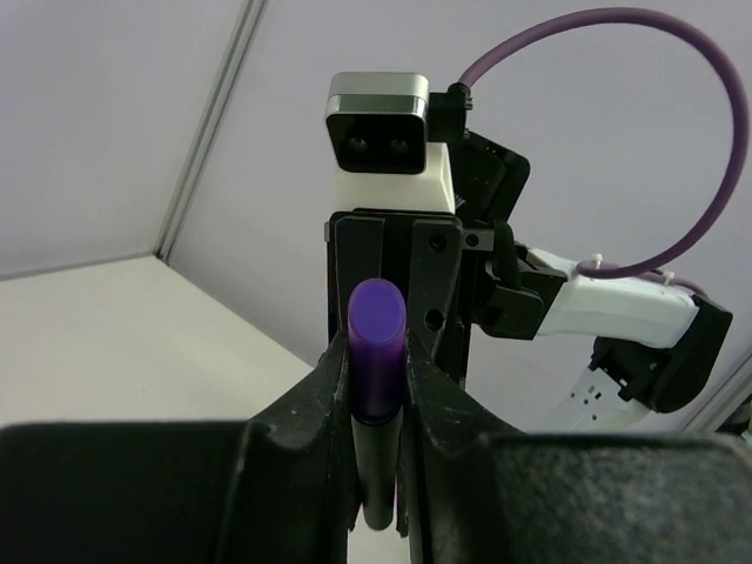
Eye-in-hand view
Q: Q: how far are the fingertips from the dark purple pen at [377, 311]?
a: 4 centimetres
b: 3 centimetres
A: b
